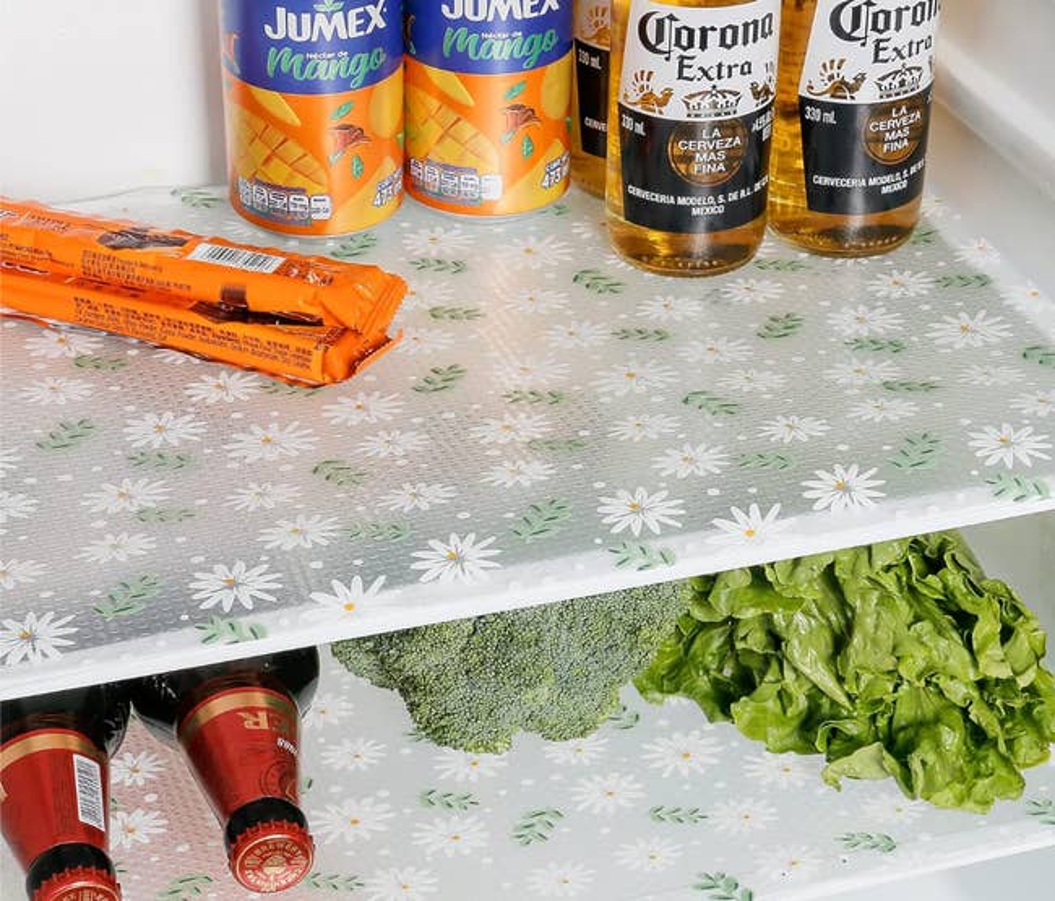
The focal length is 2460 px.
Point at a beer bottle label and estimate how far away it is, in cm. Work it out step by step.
Position in the image: (242, 747)
Edges: (224, 822), (245, 689)
Span in pixels = √((245 − 224)² + (822 − 689)²) = 135 px
True span ≈ 4.5 cm
Depth = focal length × true span / span in pixels = 2460 × 4.5 / 135 = 82.0 cm
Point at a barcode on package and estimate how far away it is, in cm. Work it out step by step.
Position in the image: (236, 257)
Edges: (190, 252), (284, 262)
Span in pixels = √((284 − 190)² + (262 − 252)²) = 95 px
True span ≈ 3.2 cm
Depth = focal length × true span / span in pixels = 2460 × 3.2 / 95 = 82.9 cm
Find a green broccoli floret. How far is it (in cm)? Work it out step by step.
Position in the image: (521, 666)
Edges: (349, 669), (671, 630)
Span in pixels = √((671 − 349)² + (669 − 630)²) = 324 px
True span ≈ 11.6 cm
Depth = focal length × true span / span in pixels = 2460 × 11.6 / 324 = 88.1 cm
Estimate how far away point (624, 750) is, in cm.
94.6
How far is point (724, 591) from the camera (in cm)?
91.8
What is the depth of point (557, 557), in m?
0.758
